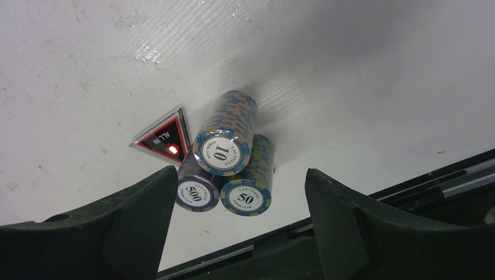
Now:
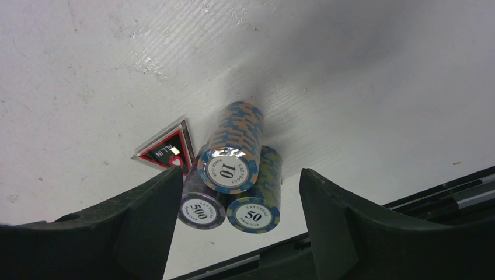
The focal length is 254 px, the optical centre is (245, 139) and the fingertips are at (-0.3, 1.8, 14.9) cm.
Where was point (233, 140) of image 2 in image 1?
[227, 124]
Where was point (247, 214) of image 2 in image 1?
[239, 197]
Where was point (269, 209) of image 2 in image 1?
[260, 191]
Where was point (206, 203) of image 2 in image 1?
[201, 185]
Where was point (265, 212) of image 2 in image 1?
[257, 194]
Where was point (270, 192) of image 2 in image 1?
[262, 175]
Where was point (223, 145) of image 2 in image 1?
[217, 128]
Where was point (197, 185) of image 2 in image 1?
[193, 168]
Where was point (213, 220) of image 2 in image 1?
[208, 203]
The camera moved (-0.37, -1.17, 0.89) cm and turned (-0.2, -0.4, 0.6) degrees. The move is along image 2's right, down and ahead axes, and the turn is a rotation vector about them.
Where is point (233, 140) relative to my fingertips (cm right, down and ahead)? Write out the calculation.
Same point in image 1: (227, 124)
Lens distortion: small
With the camera's turn undone = (227, 124) rotated by (0.2, 0.4, -0.6) degrees = (229, 123)
Parallax in y = 123 - 140 = -17 px
Pixels from centre = 123 - 139 = -16 px
Depth = (focal length * move down - pixels from centre * move ahead) / parallax = (254 * (-1.17) - (-16) * 0.89) / (-17) = (-297.18 - (-14.24)) / (-17) = -282.94 / (-17) = 16.6 cm
Right of the camera = (x - centre x) * depth / focal length = (233 - 245) * 16.6 / 254 = -0.8 cm
Down from the camera = (y - centre y) * depth / focal length = (140 - 139) * 16.6 / 254 = 0.1 cm
Offset = (right, down, depth) - fingertips = (-0.8, 0.1, 16.6) - (-0.3, 1.8, 14.9) = (-0.5, -1.7, 1.7) cm
Between the fingers? no
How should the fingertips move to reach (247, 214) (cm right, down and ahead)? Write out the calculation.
Same point in image 1: (239, 197)
Lens distortion: small
With the camera's turn undone = (239, 197) rotated by (0.2, 0.4, -0.6) degrees = (241, 196)
Parallax in y = 196 - 214 = -18 px
Pixels from centre = 196 - 139 = 57 px
Depth = (focal length * move down - pixels from centre * move ahead) / parallax = (254 * (-1.17) - 57 * 0.89) / (-18) = (-297.18 - 50.73) / (-18) = -347.91 / (-18) = 19.3 cm
Right of the camera = (x - centre x) * depth / focal length = (247 - 245) * 19.3 / 254 = 0.2 cm
Down from the camera = (y - centre y) * depth / focal length = (214 - 139) * 19.3 / 254 = 5.7 cm
Offset = (right, down, depth) - fingertips = (0.2, 5.7, 19.3) - (-0.3, 1.8, 14.9) = (0.5, 3.9, 4.4) cm
Between the fingers? no
